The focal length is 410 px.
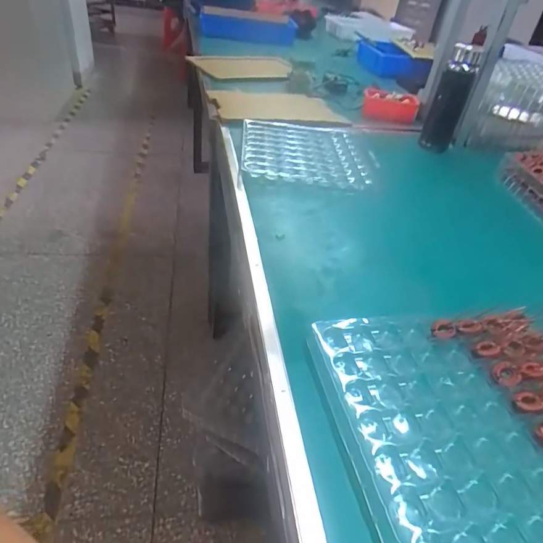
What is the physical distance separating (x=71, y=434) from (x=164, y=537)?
0.36 m

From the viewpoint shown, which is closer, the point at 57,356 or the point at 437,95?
the point at 437,95

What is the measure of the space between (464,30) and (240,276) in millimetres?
988

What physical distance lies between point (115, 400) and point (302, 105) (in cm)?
99.9

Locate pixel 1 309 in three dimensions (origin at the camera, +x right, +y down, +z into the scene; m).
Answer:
(-0.867, 0.122, 1.303)

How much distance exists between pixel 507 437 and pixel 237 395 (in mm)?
528

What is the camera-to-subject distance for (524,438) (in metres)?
0.38

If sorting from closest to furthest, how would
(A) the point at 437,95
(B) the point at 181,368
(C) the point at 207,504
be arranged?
(C) the point at 207,504 → (A) the point at 437,95 → (B) the point at 181,368

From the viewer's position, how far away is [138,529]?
0.90m

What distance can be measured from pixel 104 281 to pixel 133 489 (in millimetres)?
775

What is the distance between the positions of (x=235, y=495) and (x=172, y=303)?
772 mm

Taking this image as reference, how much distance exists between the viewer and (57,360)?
3.947ft

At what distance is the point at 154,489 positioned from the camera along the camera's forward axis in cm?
97.4

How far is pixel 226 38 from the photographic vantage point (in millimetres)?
1884

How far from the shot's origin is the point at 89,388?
45.14 inches

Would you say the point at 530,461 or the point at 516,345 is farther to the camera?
the point at 516,345

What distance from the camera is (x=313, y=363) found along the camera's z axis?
424mm

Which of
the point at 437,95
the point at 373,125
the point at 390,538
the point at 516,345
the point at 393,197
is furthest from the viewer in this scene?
the point at 373,125

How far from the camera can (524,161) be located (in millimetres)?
884

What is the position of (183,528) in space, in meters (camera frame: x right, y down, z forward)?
(-0.197, 0.574, 0.907)

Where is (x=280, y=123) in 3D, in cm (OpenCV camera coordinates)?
(2.1, -35.1, 96.0)

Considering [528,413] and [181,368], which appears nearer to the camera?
[528,413]

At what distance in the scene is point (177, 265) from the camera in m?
1.69
